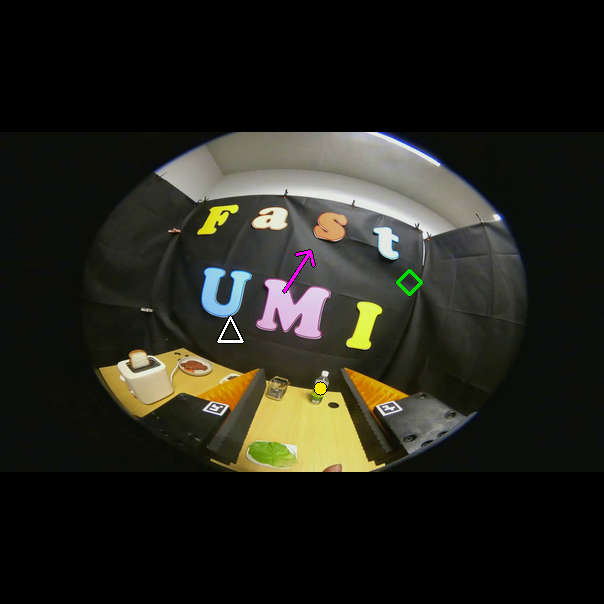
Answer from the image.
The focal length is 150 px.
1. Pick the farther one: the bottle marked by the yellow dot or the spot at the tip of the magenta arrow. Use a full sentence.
Given the bottle marked by the yellow dot and the spot at the tip of the magenta arrow, the farther one from the lens is the spot at the tip of the magenta arrow.
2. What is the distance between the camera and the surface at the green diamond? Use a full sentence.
The z-distance from the camera to the surface at the green diamond is 31.3 inches.
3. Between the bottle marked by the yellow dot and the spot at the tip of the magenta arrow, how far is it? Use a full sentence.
The Euclidean distance from the spot at the tip of the magenta arrow to the bottle marked by the yellow dot measures 30.4 inches.
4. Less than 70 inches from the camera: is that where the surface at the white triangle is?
Yes.
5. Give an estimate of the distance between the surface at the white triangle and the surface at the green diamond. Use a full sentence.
The Euclidean distance from the surface at the white triangle to the surface at the green diamond measures 44.0 inches.
